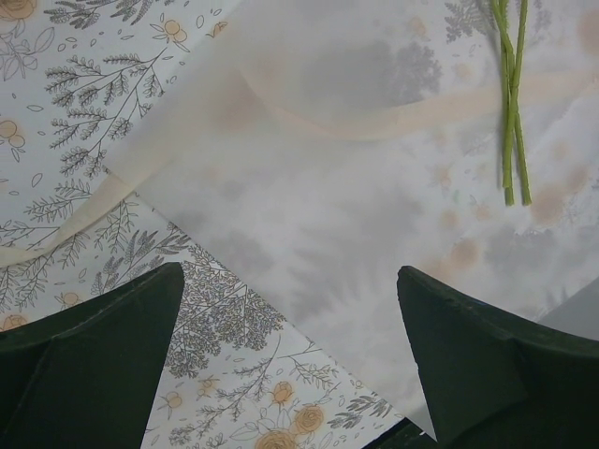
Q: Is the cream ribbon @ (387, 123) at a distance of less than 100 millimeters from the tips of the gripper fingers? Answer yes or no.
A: No.
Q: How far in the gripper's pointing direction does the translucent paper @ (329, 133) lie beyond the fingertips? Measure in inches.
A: 7.0 inches.
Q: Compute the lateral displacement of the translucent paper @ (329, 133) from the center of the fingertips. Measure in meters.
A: 0.032 meters right.
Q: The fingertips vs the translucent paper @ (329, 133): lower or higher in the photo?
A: Lower.
